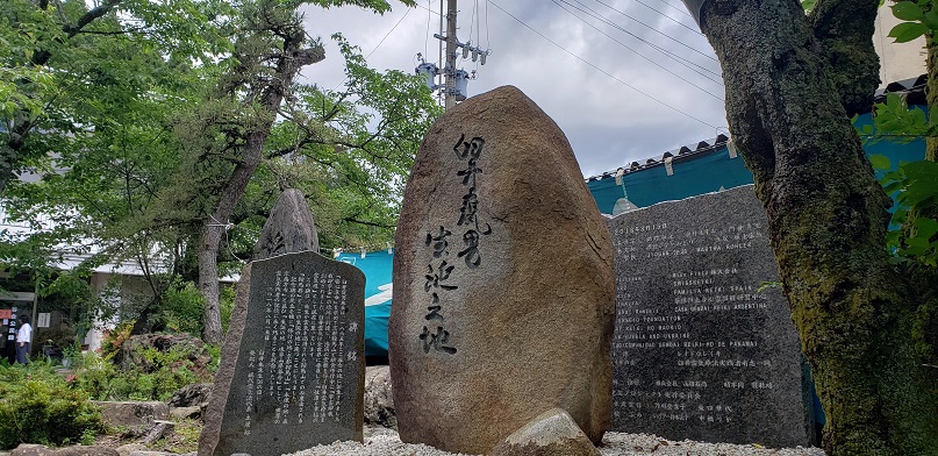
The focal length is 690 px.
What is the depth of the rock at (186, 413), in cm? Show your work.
Edges: (170, 413), (203, 412)
Physical size ≈ 40.3 cm
Size in pixels = √((203 - 170)² + (413 - 412)²) = 33 px
Distance = focal length × physical size / size in pixels = 690 × 40.3 / 33 = 842.6 cm
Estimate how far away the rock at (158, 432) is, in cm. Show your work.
Edges: (141, 442), (174, 423)
Physical size ≈ 40.4 cm
Size in pixels = √((174 - 141)² + (442 - 423)²) = 38 px
Distance = focal length × physical size / size in pixels = 690 × 40.4 / 38 = 733.6 cm
